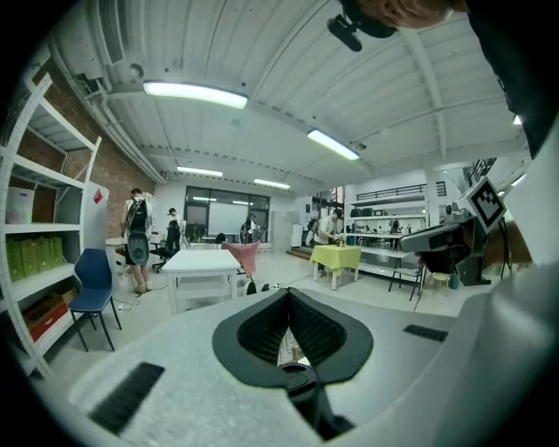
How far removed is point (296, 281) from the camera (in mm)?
2589

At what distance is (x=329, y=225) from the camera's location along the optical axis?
9.426 ft

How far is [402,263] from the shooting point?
6.395ft

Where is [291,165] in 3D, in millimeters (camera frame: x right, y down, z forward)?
(171, -1634, 3517)

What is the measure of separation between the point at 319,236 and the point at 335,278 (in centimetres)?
105.4

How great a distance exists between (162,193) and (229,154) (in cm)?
289.2

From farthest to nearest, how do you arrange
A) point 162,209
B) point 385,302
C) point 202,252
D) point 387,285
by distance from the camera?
point 162,209 > point 387,285 > point 385,302 > point 202,252

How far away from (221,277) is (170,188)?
14.553 ft

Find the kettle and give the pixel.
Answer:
(295, 378)

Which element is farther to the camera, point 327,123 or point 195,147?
point 195,147

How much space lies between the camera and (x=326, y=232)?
2839 millimetres

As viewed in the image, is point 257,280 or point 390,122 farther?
point 257,280

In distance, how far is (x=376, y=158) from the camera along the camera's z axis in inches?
105.32

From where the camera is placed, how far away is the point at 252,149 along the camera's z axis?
108.96 inches

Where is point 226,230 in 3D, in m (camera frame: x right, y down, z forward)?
(-2.211, 0.242, 4.747)

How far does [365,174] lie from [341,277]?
3069 millimetres

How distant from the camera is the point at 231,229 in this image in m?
4.826

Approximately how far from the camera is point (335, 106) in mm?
1477
